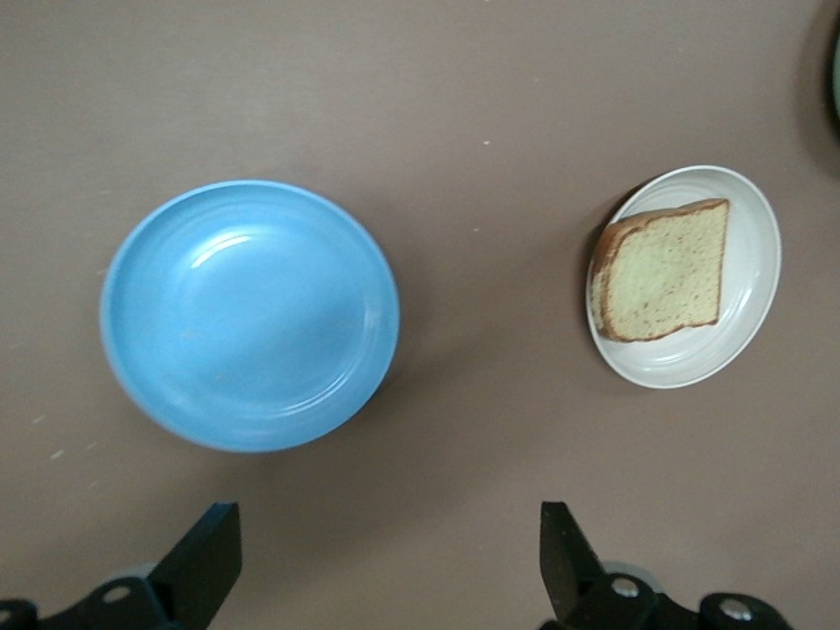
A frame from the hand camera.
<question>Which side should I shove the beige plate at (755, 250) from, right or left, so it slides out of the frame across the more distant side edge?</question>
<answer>Right.</answer>
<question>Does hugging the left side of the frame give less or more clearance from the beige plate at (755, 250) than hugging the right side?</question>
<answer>More.</answer>
